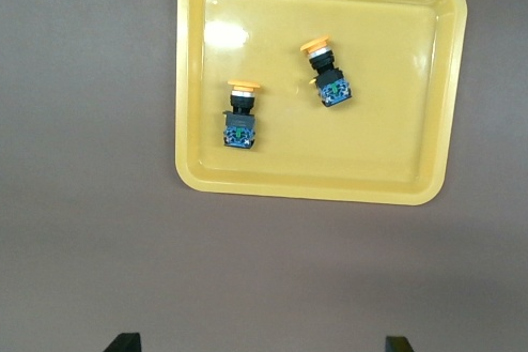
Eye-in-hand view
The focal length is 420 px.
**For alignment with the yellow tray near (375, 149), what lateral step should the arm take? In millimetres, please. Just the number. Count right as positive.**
119

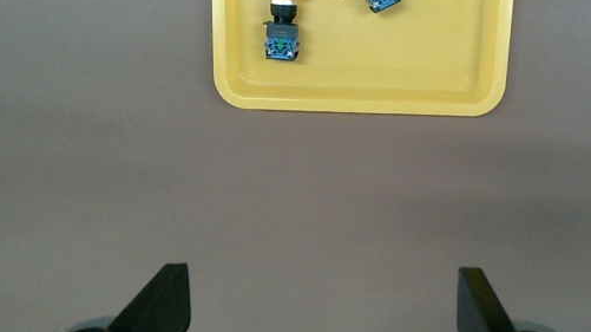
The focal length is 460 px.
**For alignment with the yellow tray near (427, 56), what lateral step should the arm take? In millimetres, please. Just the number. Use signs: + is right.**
97

